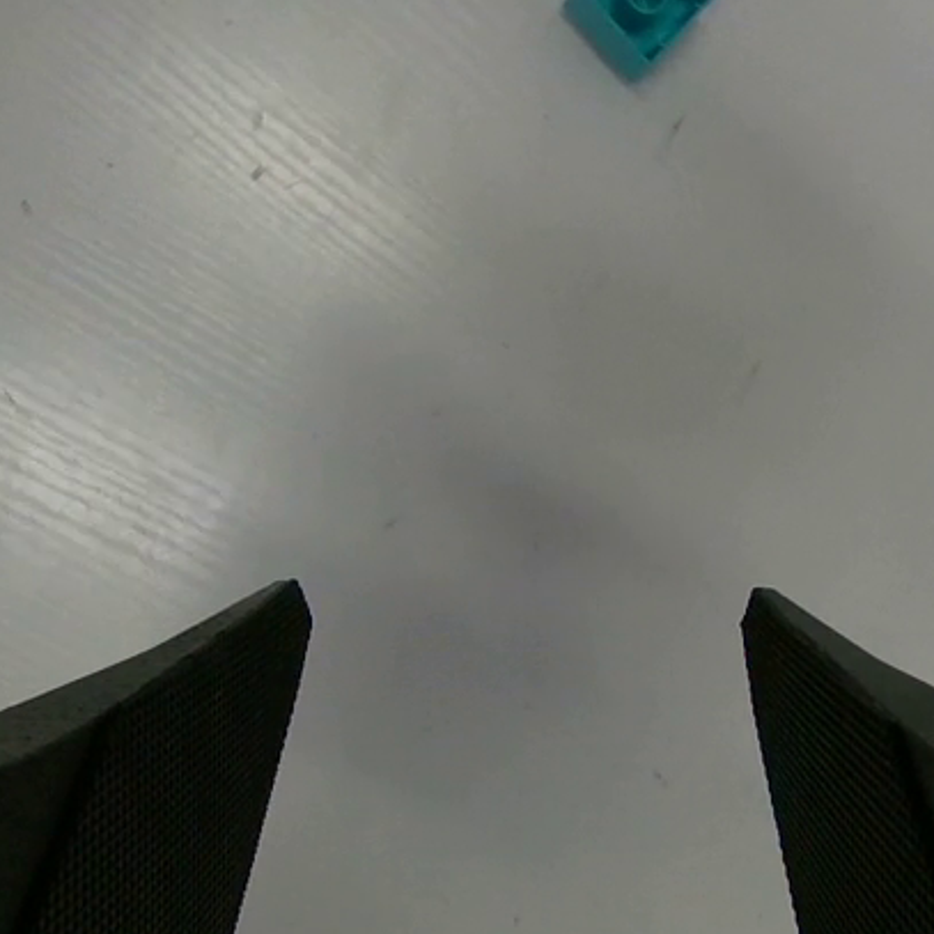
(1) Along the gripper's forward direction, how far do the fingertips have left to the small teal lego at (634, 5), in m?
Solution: 0.194 metres
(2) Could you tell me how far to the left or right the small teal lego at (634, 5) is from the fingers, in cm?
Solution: 2.6 centimetres to the right
